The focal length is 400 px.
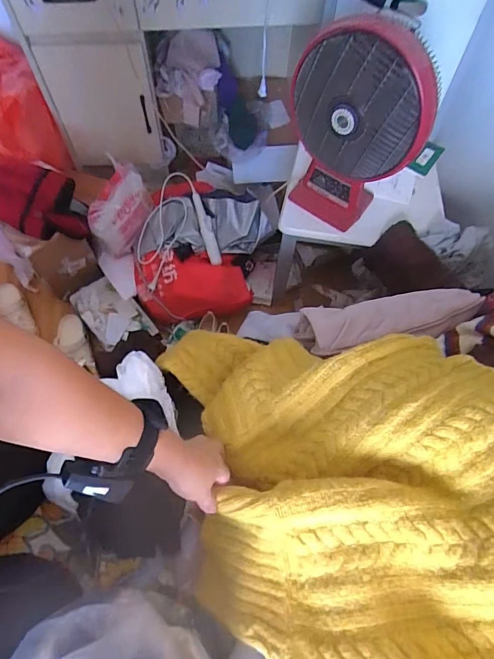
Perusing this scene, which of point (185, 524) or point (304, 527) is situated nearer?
point (304, 527)

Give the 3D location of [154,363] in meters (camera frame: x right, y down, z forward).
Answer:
(-0.169, 0.063, 0.733)

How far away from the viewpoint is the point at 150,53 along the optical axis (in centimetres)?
125.2

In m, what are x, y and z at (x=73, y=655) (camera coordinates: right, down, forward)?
(-0.167, 0.314, 0.384)

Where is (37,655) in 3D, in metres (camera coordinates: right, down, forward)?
(-0.210, 0.328, 0.401)

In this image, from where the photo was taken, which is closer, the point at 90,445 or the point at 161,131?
the point at 90,445

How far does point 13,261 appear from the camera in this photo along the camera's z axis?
4.450ft

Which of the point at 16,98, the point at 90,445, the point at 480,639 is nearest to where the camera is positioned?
the point at 90,445

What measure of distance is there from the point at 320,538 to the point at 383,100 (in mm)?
721

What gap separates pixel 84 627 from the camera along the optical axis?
41.6cm

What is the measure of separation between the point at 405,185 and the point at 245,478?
2.729 feet

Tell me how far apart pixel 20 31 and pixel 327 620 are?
1436 millimetres

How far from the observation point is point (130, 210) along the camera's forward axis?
4.157ft

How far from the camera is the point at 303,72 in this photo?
2.573 ft

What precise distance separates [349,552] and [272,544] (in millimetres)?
90

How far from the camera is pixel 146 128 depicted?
1.289m

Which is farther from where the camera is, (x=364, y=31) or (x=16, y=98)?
(x=16, y=98)

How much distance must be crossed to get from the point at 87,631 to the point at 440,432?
44.9cm

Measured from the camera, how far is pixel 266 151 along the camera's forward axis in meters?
1.354

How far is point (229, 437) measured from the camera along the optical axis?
581 mm

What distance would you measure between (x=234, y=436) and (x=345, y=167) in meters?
0.638

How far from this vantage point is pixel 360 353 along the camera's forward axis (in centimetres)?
58.3

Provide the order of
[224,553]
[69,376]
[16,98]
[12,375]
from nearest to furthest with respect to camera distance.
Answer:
[12,375]
[69,376]
[224,553]
[16,98]
